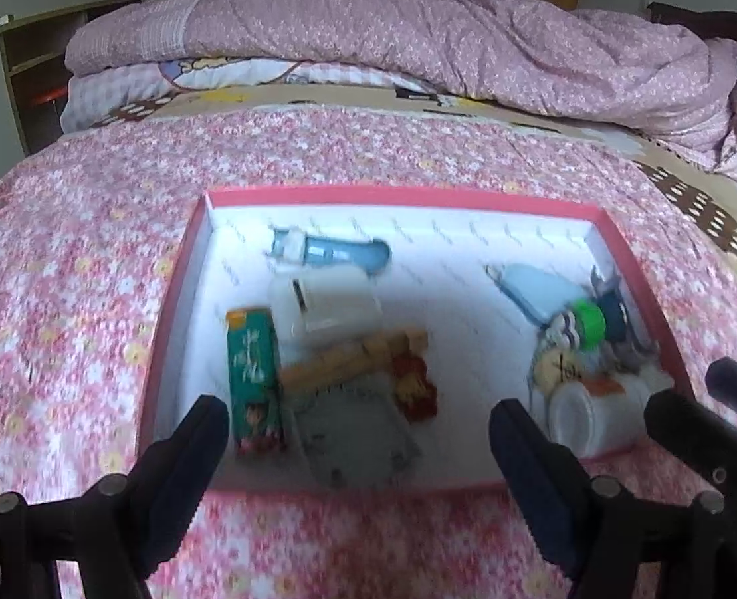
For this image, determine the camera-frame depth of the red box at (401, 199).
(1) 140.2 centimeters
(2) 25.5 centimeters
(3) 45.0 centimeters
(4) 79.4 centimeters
2
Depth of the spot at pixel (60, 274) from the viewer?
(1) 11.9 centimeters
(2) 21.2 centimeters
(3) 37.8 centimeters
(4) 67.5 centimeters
2
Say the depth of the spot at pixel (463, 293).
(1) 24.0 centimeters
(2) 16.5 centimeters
1
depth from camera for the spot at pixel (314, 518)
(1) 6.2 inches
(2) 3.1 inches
1
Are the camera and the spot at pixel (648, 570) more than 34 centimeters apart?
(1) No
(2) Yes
1
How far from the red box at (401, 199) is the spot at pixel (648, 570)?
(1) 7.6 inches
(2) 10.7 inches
2
